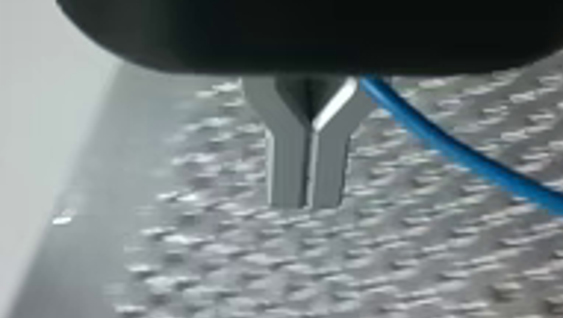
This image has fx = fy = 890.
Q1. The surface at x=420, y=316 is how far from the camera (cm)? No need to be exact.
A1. about 36 centimetres

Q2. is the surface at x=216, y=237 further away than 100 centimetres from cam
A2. no

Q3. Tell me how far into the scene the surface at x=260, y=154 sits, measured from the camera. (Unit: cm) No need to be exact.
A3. about 42 centimetres

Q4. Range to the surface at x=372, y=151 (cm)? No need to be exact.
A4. about 41 centimetres

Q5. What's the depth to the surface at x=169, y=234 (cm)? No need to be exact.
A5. about 41 centimetres

